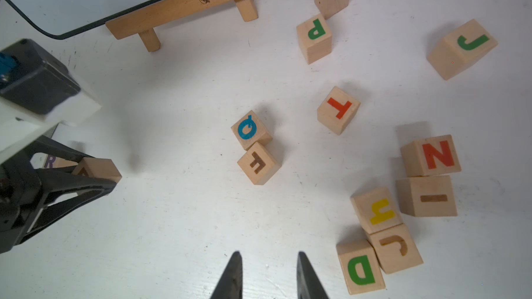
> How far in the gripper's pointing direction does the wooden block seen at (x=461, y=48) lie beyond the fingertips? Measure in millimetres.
129mm.
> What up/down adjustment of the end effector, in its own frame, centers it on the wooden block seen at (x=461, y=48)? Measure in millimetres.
Up: 87mm.
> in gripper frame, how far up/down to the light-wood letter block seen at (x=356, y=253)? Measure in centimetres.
Down: 5.6cm.
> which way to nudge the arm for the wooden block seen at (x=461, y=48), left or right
Right.
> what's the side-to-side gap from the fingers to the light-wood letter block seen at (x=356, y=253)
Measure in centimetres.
Right: 7.1cm.
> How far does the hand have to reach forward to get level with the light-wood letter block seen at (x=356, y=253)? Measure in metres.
0.049m.
